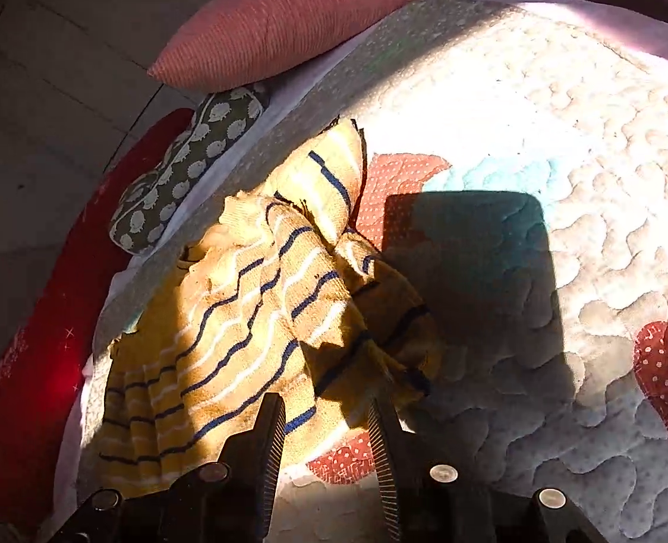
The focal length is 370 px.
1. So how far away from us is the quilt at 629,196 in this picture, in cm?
Roughly 12.2cm from the viewpoint.
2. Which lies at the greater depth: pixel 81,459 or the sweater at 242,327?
Pixel 81,459 is further away.
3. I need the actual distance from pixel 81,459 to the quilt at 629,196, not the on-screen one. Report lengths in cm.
I'd say 72.3cm.
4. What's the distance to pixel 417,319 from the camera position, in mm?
I'd estimate 168mm.
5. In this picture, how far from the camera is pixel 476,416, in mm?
It's about 133mm away.
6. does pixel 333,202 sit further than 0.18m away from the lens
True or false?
true
